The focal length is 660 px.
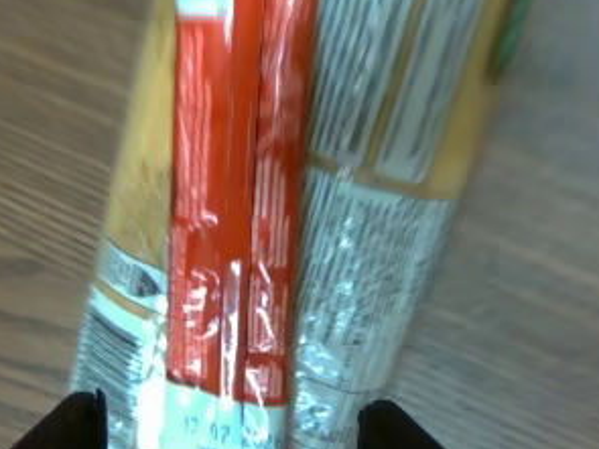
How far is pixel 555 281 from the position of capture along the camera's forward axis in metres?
0.168

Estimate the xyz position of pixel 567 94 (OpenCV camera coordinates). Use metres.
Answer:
(0.062, -0.030, 0.158)

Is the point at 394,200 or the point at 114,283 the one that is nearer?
the point at 394,200

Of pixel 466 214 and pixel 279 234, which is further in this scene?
pixel 466 214

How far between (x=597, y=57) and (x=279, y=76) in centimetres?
7.7

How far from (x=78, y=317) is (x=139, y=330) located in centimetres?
5.2

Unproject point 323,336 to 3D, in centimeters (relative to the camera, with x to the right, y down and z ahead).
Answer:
(0.5, 2.5, 15.1)

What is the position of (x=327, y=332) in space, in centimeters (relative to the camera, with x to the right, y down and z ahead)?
(0.6, 2.4, 15.1)

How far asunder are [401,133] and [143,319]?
0.252 feet

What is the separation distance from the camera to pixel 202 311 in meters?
0.146

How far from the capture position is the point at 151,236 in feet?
0.506

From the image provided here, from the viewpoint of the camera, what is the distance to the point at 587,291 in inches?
6.57

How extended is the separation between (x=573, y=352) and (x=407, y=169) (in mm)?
69

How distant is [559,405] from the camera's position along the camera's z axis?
175mm

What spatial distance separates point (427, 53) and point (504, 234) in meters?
0.057

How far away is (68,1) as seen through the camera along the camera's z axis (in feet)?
0.593

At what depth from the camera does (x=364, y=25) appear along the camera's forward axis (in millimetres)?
131

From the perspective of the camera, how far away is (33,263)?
20.3cm

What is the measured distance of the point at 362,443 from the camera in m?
0.098

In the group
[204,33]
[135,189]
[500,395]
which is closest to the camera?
[204,33]

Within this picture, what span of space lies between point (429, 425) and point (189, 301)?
3.12 inches

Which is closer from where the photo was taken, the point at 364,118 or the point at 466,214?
the point at 364,118

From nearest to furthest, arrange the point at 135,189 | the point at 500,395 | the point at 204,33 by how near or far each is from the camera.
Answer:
the point at 204,33 → the point at 135,189 → the point at 500,395
